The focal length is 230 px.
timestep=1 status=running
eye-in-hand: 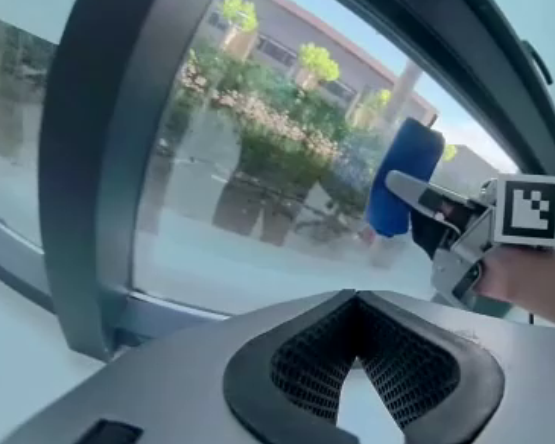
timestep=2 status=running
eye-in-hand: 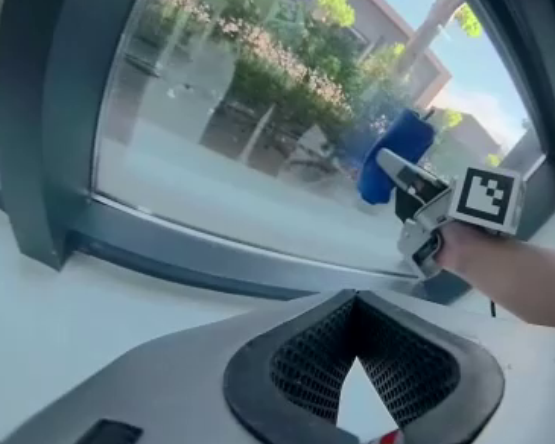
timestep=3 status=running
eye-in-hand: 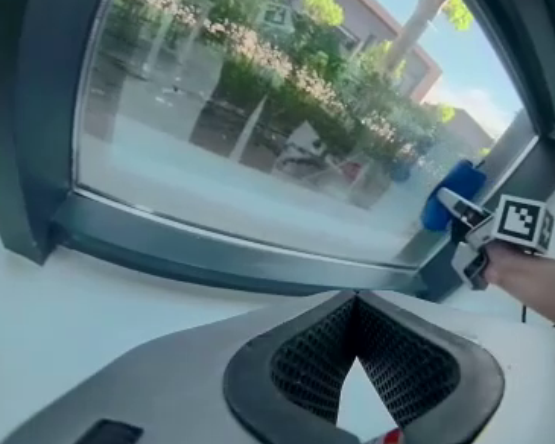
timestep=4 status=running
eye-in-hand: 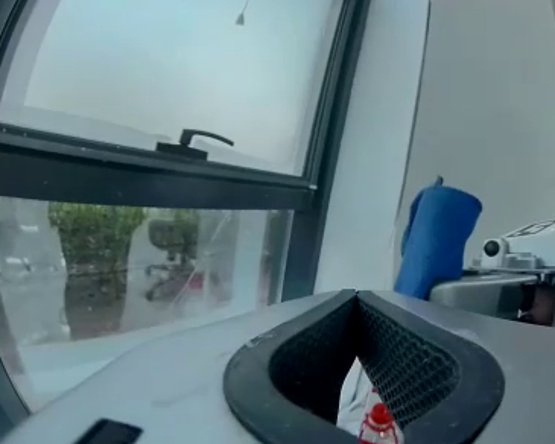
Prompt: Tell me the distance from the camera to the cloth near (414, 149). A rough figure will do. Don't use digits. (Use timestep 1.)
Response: two hundred twenty-eight millimetres

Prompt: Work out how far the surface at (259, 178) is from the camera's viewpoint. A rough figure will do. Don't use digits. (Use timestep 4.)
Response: six hundred thirty-seven millimetres

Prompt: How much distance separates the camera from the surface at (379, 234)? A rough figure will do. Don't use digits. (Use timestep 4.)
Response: six hundred seventy-five millimetres

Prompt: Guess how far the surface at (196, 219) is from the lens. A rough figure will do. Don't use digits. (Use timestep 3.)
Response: four hundred thirty-three millimetres

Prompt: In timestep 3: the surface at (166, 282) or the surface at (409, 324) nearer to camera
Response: the surface at (409, 324)

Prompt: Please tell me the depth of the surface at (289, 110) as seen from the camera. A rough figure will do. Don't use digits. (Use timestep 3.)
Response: three hundred twenty-four millimetres

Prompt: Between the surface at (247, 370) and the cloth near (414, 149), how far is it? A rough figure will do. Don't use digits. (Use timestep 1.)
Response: two hundred sixty-seven millimetres

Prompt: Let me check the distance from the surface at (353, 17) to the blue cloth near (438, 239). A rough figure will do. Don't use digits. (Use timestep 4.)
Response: nine hundred sixty-two millimetres

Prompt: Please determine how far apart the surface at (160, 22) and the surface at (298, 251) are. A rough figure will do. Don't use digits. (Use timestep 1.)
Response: three hundred ninety-seven millimetres

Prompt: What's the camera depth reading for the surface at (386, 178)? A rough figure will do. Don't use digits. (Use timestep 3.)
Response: four hundred thirty-seven millimetres

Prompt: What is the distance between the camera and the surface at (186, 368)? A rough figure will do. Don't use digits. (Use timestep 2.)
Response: sixty-three millimetres

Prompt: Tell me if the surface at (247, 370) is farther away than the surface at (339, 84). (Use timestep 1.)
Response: no

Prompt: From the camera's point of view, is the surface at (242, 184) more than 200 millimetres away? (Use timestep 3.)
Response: yes

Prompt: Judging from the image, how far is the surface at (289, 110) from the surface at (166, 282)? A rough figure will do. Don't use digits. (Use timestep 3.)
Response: three hundred thirty-seven millimetres

